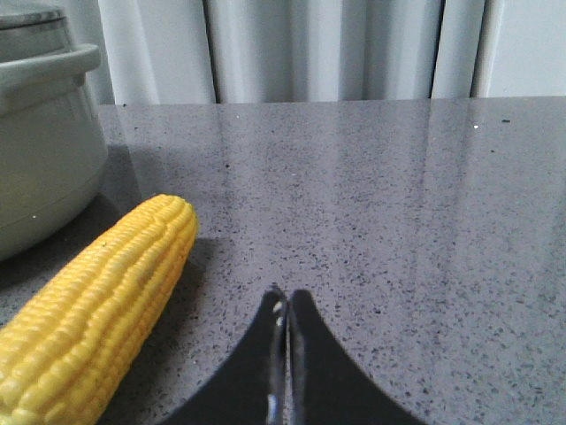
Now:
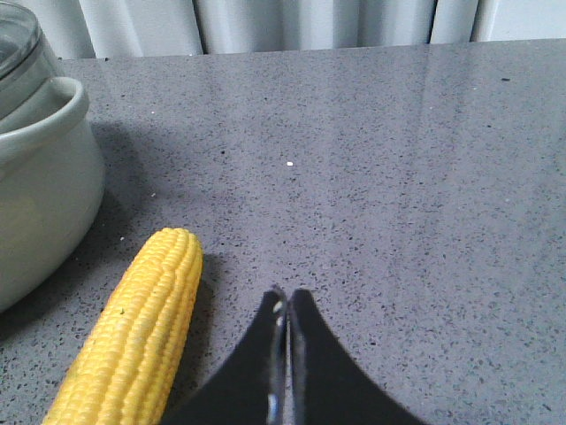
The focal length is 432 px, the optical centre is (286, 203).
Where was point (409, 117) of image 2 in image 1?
[412, 144]
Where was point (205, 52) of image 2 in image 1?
[218, 102]
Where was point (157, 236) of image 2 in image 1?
[152, 199]
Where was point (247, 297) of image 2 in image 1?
[241, 272]
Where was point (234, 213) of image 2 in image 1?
[234, 208]
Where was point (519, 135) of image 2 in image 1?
[524, 158]
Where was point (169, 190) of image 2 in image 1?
[170, 191]
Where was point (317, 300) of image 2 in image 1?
[316, 277]
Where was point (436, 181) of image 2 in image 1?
[442, 188]
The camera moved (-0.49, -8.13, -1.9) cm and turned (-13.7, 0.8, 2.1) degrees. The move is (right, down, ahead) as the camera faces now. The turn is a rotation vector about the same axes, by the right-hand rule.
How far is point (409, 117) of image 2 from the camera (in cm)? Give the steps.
Same point in image 1: (412, 144)
Lens distortion: small
Corrected for the turn = (412, 144) rotated by (13.7, -0.8, -2.1) degrees = (409, 29)
Shift in y = 29 - 117 = -88 px
Pixels from centre = 29 - 203 = -174 px
Depth = (focal length · move down - pixels from centre · move ahead) / shift = (432 · (-8.13) - (-174) · (-1.9)) / (-88) = (-3512.16 - 330.6) / (-88) = -3842.76 / (-88) = 43.7 cm
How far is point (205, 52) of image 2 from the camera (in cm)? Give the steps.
Same point in image 1: (218, 102)
Lens distortion: small
Corrected for the turn = (218, 102) rotated by (13.7, -0.8, -2.1) degrees = (199, -13)
Shift in y = -13 - 52 = -65 px
Pixels from centre = -13 - 203 = -216 px
Depth = (focal length · move down - pixels from centre · move ahead) / shift = (432 · (-8.13) - (-216) · (-1.9)) / (-65) = (-3512.16 - 410.4) / (-65) = -3922.56 / (-65) = 60.3 cm
